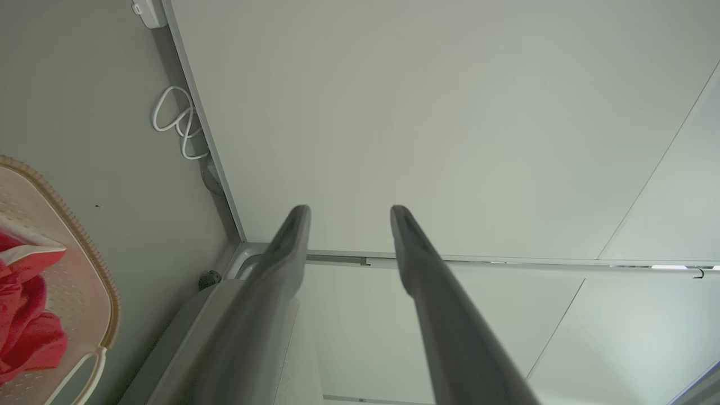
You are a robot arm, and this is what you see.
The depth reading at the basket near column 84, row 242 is 32.8cm.
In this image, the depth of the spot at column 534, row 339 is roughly 105.5cm.
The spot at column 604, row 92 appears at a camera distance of 59.6cm.
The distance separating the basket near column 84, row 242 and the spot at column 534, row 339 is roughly 136.4cm.
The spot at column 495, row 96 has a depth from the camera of 62.1cm.
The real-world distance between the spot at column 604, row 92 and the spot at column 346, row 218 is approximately 71.4cm.
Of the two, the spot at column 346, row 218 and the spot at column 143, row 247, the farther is the spot at column 346, row 218.
